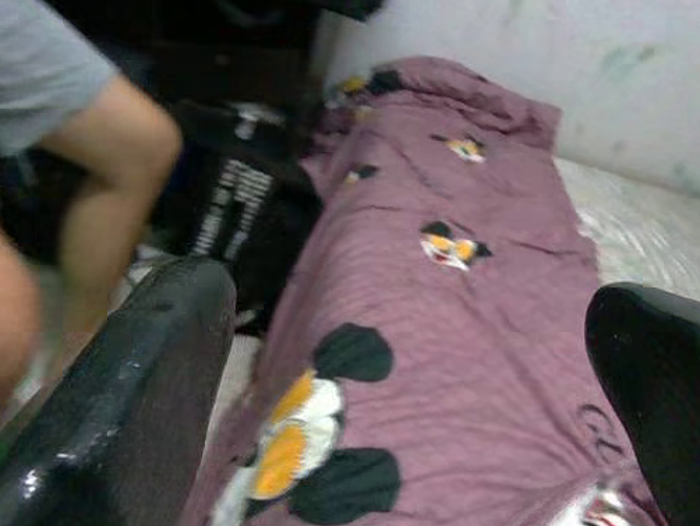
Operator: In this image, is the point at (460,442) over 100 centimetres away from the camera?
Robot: No.
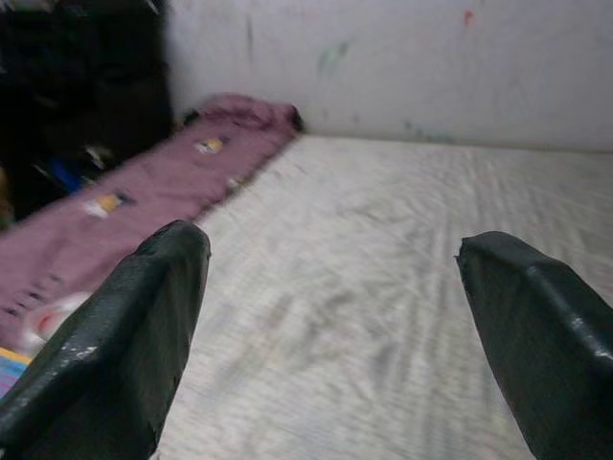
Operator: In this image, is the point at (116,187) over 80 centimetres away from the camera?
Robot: Yes.
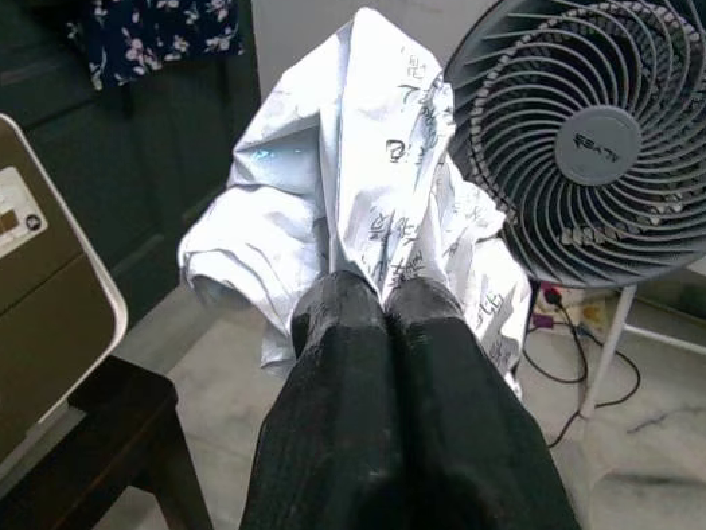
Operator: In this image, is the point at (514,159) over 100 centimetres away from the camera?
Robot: No.
